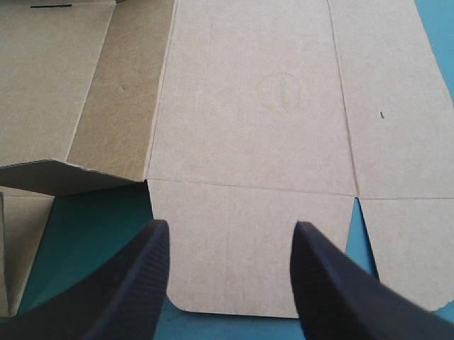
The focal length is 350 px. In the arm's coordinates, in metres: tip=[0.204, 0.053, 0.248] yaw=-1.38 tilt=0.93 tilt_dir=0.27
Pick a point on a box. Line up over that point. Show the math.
Box: at (248, 106)
Going straight down, the gripper lands at: (248, 313)
Offset right in the image ≈ 0.004 m
Offset up in the image ≈ 0.187 m
Image right, in the arm's axes = (cos(yaw), sin(yaw)) = (cos(-1.38), sin(-1.38)) = (0.190, -0.982)
Image up, in the arm's axes = (-sin(yaw), cos(yaw)) = (0.982, 0.190)
Move = offset right × image right + offset up × image up = 0.004 × (0.190, -0.982) + 0.187 × (0.982, 0.190) = (0.184, 0.032) m
Target = tip + move = (0.204, 0.053) + (0.184, 0.032) = (0.388, 0.085) m
Length of the move = √(0.184² + 0.032²) = 0.187 m
Lined up to begin with (within 0.02 m)? 0.187 ≥ 0.02, so no
